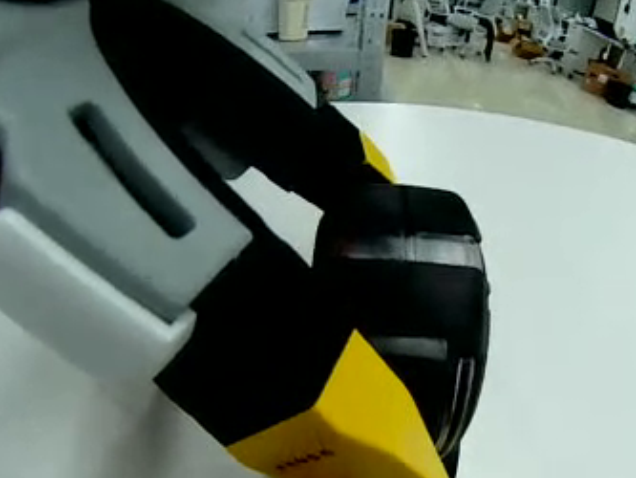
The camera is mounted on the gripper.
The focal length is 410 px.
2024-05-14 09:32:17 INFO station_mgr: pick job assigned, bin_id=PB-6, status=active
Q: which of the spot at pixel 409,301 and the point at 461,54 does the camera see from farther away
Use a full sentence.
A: Of the pair the spot at pixel 409,301 and the point at 461,54, the one farther out is the point at 461,54.
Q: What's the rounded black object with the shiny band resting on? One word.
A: Table
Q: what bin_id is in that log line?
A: PB-6
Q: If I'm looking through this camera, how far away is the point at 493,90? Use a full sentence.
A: Measured from the camera, the point at 493,90 is 3.07 metres away.
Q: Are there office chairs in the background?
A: Yes, there are
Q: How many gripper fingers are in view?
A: Two fingers
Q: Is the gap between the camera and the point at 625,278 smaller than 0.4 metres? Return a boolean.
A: true
